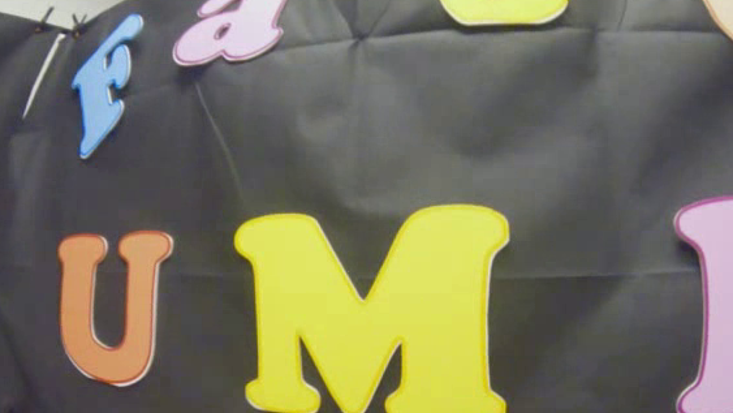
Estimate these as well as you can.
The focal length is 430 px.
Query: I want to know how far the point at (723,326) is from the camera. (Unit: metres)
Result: Its depth is about 0.32 m.
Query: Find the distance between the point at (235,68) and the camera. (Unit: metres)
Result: That's 0.63 m.
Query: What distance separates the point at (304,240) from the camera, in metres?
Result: I'd say 0.51 m.
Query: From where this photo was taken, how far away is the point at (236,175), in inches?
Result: The point at (236,175) sits about 23 in away.
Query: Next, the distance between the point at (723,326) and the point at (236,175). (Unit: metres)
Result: 0.66 m or so.
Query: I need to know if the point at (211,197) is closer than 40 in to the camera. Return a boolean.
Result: true
